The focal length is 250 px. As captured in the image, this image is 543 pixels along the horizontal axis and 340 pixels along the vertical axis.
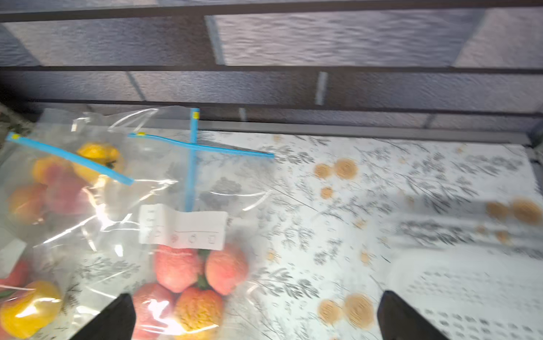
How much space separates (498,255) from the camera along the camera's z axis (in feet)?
1.233

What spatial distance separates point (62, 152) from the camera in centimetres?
37.4

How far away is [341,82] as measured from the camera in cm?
43.6

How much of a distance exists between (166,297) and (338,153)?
0.355m

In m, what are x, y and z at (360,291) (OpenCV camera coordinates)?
(0.124, 0.159, 0.360)

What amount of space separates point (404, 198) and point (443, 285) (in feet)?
0.400

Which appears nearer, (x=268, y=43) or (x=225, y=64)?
(x=268, y=43)

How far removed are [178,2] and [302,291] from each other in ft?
1.399

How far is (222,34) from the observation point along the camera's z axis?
37.6cm

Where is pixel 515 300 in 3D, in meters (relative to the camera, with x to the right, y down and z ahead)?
(0.316, 0.158, 0.348)

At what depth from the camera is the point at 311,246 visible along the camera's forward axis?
39.0cm

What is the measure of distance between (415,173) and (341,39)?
24.1 cm

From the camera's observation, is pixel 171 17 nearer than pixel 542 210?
Yes

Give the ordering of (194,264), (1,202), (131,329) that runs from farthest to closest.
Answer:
1. (1,202)
2. (194,264)
3. (131,329)

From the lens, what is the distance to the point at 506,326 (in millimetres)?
336

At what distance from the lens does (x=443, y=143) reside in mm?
461

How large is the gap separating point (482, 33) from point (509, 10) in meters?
0.031

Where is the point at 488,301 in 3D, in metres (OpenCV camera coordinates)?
(0.283, 0.160, 0.348)

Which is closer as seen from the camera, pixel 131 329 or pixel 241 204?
pixel 131 329

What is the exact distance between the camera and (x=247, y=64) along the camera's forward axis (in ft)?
1.375

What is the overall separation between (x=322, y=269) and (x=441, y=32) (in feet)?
1.154

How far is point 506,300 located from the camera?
0.348 metres

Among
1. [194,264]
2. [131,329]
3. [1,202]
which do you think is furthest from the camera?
[1,202]
